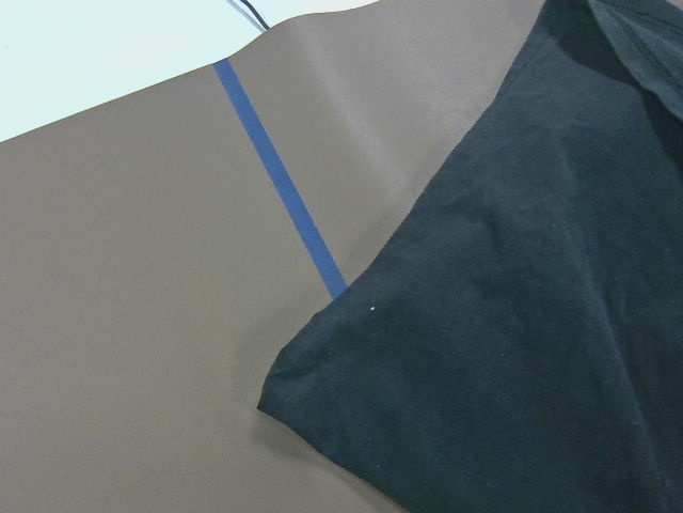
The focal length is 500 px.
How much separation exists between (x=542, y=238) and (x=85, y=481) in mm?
254

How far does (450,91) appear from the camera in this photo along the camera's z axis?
0.305 metres

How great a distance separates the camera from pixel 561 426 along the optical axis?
0.232 meters

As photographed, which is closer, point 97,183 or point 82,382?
point 82,382

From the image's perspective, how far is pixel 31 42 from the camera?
17.02 inches

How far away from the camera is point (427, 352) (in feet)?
0.786

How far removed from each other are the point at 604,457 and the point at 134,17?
19.19 inches

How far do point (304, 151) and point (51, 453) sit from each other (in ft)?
0.652

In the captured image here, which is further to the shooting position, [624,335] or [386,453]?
[624,335]

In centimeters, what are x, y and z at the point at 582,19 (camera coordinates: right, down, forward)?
(15.4, -15.4, 31.7)

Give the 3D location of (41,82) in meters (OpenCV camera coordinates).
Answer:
(-0.253, -0.149, 0.416)

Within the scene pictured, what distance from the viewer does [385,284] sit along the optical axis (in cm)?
25.1

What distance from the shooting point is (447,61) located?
31.3 cm

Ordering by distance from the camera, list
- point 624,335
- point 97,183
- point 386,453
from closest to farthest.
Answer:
point 386,453, point 624,335, point 97,183

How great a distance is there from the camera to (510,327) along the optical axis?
24.7 centimetres

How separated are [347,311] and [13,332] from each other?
0.552ft

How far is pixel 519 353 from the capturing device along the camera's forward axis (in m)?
0.243

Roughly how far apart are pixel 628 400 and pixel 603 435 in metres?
0.022

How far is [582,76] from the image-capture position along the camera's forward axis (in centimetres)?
30.5

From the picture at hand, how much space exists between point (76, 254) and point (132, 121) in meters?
0.086

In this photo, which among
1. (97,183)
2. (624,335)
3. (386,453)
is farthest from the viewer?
(97,183)

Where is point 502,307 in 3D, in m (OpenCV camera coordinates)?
(0.081, 0.024, 0.250)
